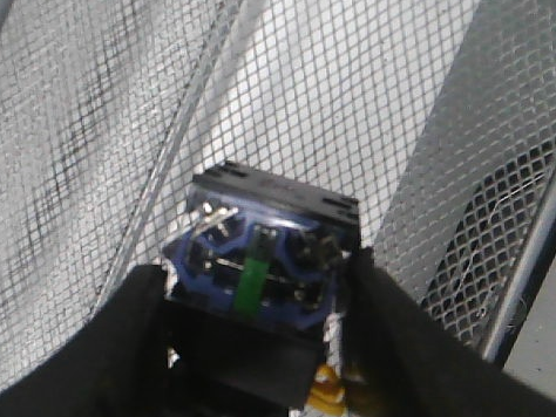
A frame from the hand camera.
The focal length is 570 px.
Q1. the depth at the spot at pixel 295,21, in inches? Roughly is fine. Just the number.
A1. 10

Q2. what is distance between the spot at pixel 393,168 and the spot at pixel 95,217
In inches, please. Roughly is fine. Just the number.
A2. 5

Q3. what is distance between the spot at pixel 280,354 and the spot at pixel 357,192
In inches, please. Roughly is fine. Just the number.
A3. 6

